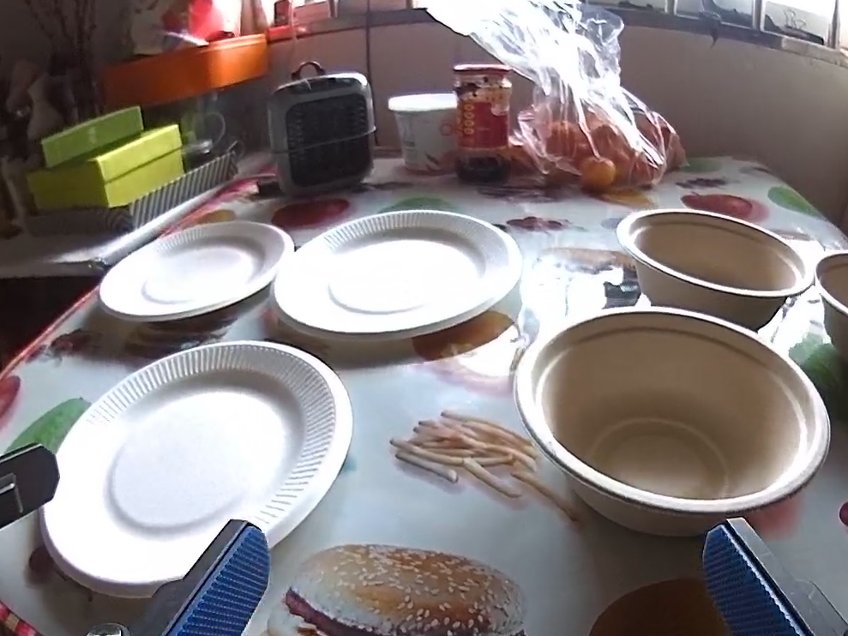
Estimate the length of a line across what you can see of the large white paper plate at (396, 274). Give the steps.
Physical size: about 17.5 cm
Edges: (274, 287), (520, 262)
Apparent size = sqrt((520 - 274)^2 + (287 - 262)^2) = 247 px
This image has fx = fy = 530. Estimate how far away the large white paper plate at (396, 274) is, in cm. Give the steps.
Depth = focal length * physical size / apparent size = 530 * 17.5 / 247 = 37.6 cm
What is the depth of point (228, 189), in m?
0.618
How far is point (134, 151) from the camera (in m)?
0.545
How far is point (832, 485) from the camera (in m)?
0.212
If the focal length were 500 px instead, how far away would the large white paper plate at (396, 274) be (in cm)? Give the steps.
Depth = focal length * physical size / apparent size = 500 * 17.5 / 247 = 35.4 cm
